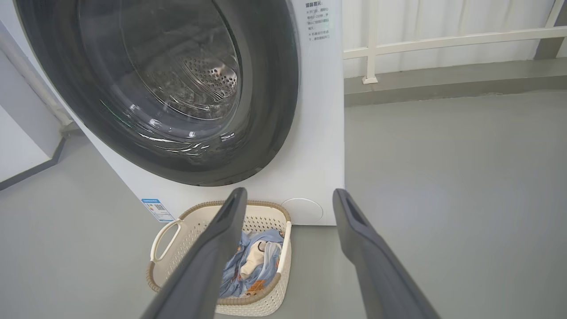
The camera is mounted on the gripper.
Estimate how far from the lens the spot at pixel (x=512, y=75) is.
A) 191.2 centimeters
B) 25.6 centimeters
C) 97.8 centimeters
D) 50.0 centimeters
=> C
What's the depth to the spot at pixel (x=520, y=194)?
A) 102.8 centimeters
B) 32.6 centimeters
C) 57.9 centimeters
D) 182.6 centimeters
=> C
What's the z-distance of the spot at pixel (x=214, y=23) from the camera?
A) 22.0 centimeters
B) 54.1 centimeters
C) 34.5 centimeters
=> C
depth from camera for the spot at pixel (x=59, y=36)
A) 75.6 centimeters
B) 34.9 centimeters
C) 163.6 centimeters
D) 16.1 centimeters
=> B
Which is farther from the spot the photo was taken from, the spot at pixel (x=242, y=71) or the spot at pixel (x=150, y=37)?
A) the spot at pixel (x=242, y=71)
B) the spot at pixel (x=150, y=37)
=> B
